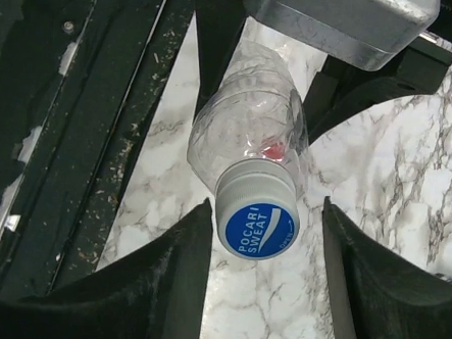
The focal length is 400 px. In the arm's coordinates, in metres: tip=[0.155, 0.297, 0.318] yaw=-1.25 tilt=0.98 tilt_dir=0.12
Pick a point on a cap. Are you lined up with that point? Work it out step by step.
Cap: at (256, 212)
Spot straight below the gripper: (266, 214)
Error right in the image ≈ -0.006 m
Error up in the image ≈ 0.002 m
Image right, in the arm's axes = (cos(yaw), sin(yaw)) = (cos(-1.25), sin(-1.25)) = (0.315, -0.949)
Image up, in the arm's axes = (-sin(yaw), cos(yaw)) = (0.949, 0.315)
Move = error right × image right + error up × image up = -0.006 × (0.315, -0.949) + 0.002 × (0.949, 0.315) = (0.000, 0.006) m
Goal = tip + move = (0.155, 0.297) + (0.000, 0.006) = (0.155, 0.303) m
Distance to move = √(0.000² + 0.006²) = 0.006 m
Lined up (within 0.02 m)? 0.006 < 0.02, so yes
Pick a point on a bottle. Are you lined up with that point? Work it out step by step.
Bottle: at (247, 146)
Spot straight below the gripper: (266, 214)
Error right in the image ≈ -0.003 m
Error up in the image ≈ 0.028 m
Image right, in the arm's axes = (cos(yaw), sin(yaw)) = (cos(-1.25), sin(-1.25)) = (0.315, -0.949)
Image up, in the arm's axes = (-sin(yaw), cos(yaw)) = (0.949, 0.315)
Move = error right × image right + error up × image up = -0.003 × (0.315, -0.949) + 0.028 × (0.949, 0.315) = (0.026, 0.012) m
Goal = tip + move = (0.155, 0.297) + (0.026, 0.012) = (0.181, 0.309) m
Distance to move = √(0.026² + 0.012²) = 0.029 m
Lined up (within 0.02 m)? 0.029 ≥ 0.02, so no
